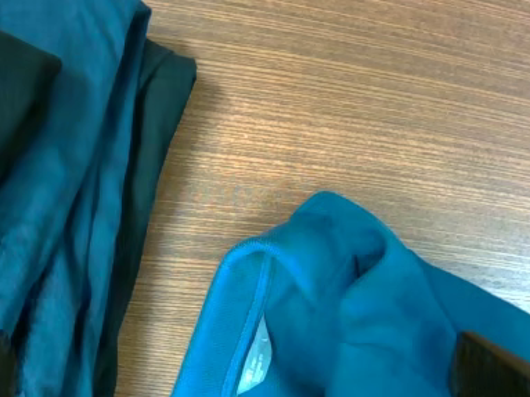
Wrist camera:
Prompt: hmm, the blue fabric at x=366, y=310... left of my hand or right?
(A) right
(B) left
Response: A

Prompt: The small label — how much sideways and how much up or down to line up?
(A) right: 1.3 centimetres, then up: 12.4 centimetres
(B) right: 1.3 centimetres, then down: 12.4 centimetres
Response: B

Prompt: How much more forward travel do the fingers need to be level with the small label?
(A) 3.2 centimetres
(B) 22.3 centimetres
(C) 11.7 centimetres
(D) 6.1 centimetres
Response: C

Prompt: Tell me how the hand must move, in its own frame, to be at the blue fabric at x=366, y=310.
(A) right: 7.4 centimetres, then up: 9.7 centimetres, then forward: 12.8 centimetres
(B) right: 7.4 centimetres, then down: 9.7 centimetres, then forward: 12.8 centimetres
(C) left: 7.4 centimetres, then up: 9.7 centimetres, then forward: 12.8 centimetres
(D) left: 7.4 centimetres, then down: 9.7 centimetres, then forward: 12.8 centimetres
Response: B

